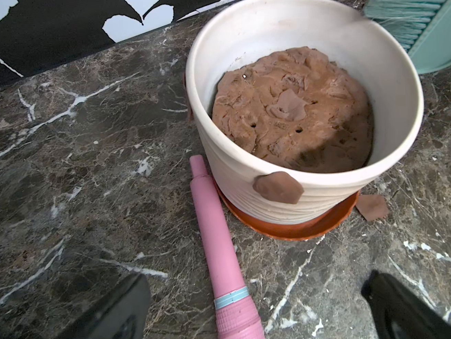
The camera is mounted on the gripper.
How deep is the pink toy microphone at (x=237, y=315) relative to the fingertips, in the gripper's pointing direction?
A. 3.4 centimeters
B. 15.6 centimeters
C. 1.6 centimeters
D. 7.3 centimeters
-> D. 7.3 centimeters
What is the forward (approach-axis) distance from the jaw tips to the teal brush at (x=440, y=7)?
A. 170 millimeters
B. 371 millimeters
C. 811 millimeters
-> A. 170 millimeters
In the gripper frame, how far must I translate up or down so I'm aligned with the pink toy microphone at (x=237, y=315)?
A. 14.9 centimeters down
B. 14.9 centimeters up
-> A. 14.9 centimeters down
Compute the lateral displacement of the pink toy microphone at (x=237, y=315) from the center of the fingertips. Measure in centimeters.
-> 2.0 centimeters to the left
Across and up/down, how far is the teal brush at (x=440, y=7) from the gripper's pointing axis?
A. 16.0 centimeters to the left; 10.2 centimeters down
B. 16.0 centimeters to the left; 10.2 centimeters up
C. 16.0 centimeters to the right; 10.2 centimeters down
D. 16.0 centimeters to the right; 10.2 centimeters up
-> D. 16.0 centimeters to the right; 10.2 centimeters up
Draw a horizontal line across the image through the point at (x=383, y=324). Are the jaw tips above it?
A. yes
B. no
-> A. yes
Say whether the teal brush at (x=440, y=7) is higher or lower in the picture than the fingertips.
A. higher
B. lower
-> A. higher
